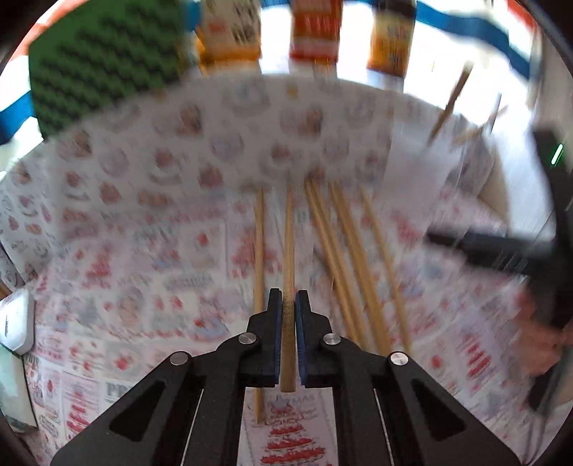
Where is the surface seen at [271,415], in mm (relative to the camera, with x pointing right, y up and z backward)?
(-9, -113, -108)

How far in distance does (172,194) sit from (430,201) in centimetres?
32.4

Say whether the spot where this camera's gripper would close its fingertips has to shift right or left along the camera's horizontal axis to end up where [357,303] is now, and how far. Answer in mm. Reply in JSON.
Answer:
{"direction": "right", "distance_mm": 58}

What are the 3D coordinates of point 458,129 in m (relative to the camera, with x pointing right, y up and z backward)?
(0.299, 0.189, -0.254)

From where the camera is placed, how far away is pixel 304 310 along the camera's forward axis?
0.100 m

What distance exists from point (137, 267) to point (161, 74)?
180mm

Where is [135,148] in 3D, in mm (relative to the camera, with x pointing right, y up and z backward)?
(-158, 96, -178)

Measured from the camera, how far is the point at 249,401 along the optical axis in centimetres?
11.4

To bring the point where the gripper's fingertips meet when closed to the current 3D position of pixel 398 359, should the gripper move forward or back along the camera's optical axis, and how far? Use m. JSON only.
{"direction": "back", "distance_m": 0.069}

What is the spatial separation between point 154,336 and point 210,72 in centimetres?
24.6

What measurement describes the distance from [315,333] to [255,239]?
0.142 m

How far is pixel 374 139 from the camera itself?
0.829 ft

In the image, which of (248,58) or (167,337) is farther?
(248,58)

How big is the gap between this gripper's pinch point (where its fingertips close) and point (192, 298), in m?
0.085

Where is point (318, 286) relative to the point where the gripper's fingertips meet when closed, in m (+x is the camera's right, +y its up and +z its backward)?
(0.028, -0.005, -0.049)

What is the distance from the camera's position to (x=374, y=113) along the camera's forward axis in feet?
0.729

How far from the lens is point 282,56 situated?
210 millimetres

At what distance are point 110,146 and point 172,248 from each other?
0.442ft

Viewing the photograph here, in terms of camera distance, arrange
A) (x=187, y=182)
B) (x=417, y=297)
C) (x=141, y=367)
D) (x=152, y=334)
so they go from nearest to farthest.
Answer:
(x=141, y=367) → (x=152, y=334) → (x=417, y=297) → (x=187, y=182)

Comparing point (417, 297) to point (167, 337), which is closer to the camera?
point (167, 337)

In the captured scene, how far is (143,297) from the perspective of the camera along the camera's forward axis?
0.160 m

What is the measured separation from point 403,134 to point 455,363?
234mm

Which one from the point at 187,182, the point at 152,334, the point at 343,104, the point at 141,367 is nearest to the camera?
the point at 141,367

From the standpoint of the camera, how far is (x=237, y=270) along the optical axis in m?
0.188

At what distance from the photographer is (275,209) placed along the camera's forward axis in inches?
9.66

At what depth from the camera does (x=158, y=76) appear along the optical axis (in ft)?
0.400

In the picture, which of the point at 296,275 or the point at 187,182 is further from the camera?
the point at 187,182
